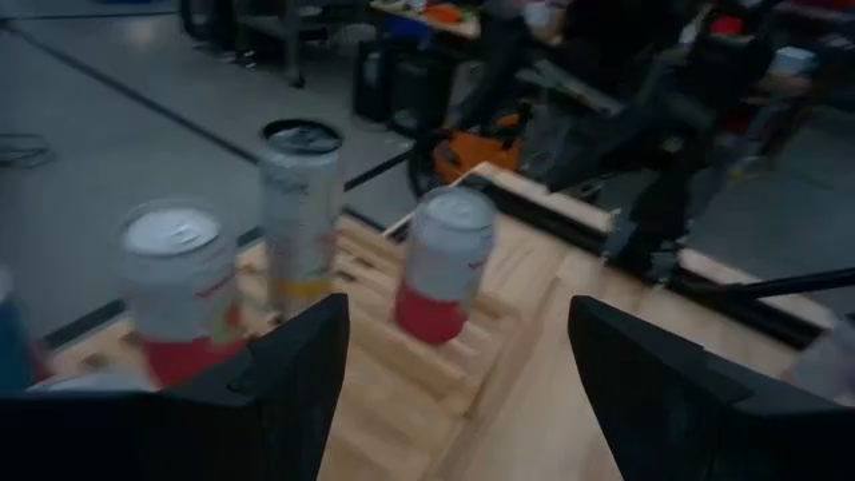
After turning the printed photo 180 degrees, which side of the silver-topped can at column 179, row 251 is the blue can at column 22, row 356 on, right or left? Answer: right
Trimming the image upward from its lower edge, which of the silver-topped can at column 179, row 251 or the blue can at column 22, row 356 is the last to be trimmed off? Answer: the silver-topped can
If you packed items into a bag while scanning the picture left to right, would the blue can at column 22, row 356 go in after the Spindrift can at column 456, row 213? Answer: no
If air were blown at the silver-topped can at column 179, row 251 from the photo's middle outward, which way would the silver-topped can at column 179, row 251 be pushed, left or right? Answer: left
If this were one lens of a stereo pair, which would show the larger disparity between left and right images: the Spindrift can at column 456, row 213 or the blue can at column 22, row 356? Answer: the blue can
Is `depth(the Spindrift can at column 456, row 213) - depth(the blue can at column 22, row 356)` positive or negative? Answer: positive
